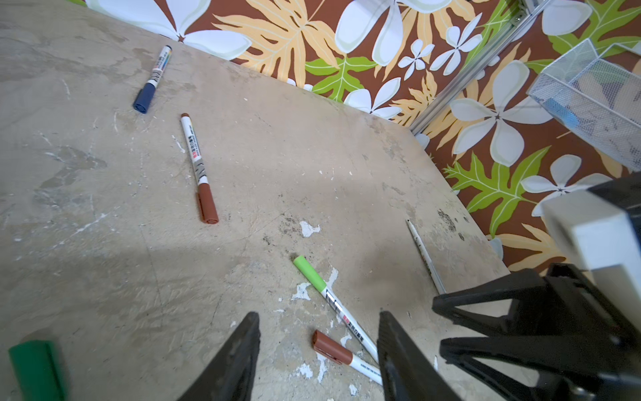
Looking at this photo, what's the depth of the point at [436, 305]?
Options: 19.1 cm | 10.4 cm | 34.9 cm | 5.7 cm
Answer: 19.1 cm
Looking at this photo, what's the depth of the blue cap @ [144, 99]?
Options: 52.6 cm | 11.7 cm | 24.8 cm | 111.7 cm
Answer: 24.8 cm
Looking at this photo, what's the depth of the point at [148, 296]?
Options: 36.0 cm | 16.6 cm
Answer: 16.6 cm
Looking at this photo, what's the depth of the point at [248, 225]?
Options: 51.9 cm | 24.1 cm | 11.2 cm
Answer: 24.1 cm
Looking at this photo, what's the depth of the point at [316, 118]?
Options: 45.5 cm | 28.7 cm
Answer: 45.5 cm
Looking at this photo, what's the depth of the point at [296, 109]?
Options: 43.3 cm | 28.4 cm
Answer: 43.3 cm
